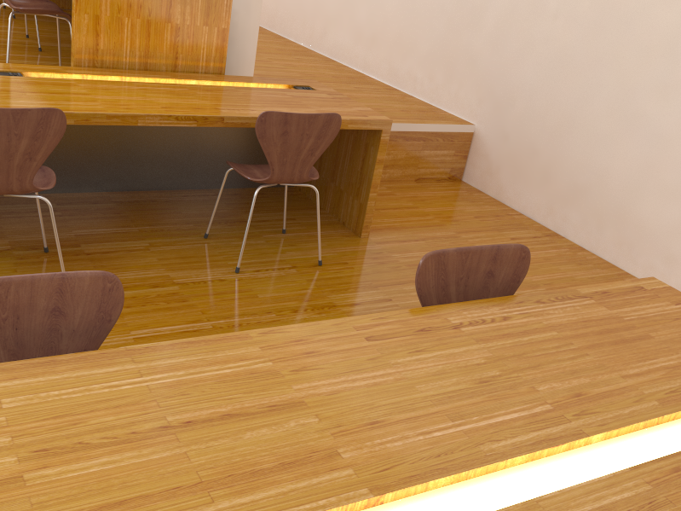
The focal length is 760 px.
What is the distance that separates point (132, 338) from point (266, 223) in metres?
1.30

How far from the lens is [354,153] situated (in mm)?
3799

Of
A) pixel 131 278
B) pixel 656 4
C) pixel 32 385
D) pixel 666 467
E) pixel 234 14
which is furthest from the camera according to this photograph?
pixel 234 14

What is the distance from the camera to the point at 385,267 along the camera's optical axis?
3.52 metres

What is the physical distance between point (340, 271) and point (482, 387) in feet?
6.21

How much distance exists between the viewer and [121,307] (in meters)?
1.54

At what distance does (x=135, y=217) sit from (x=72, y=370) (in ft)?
7.52

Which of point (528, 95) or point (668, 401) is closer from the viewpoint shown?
point (668, 401)

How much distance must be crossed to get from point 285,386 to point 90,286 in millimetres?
445

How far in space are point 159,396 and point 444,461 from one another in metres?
0.51

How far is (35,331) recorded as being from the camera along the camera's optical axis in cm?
147

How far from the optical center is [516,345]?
1721mm

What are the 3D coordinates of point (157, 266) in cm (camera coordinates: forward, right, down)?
(312, -76, 5)

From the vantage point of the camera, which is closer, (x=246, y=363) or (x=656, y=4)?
(x=246, y=363)

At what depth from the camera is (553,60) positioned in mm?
4352

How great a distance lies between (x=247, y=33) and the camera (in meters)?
4.33

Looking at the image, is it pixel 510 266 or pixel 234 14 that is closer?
pixel 510 266

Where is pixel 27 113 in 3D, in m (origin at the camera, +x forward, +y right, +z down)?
(2.45, -1.02, -0.46)

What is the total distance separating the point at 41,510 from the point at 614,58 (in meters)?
3.77

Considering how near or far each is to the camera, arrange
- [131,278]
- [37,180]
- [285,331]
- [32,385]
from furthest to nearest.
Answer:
[131,278] > [37,180] > [285,331] > [32,385]

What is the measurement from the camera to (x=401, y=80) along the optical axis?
554cm

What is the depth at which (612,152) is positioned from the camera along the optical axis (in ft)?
13.3

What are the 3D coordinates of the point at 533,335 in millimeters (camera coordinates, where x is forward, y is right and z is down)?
(1780, 451, 188)
